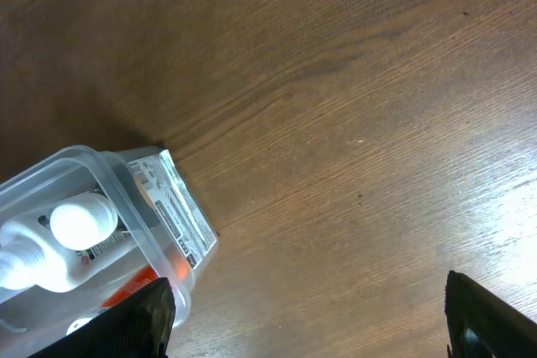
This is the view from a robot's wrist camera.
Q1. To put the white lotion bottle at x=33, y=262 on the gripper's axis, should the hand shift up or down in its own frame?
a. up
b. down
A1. b

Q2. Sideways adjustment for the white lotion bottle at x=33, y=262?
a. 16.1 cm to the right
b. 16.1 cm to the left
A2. b

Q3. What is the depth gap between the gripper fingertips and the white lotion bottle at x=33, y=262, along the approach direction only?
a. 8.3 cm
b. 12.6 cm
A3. a

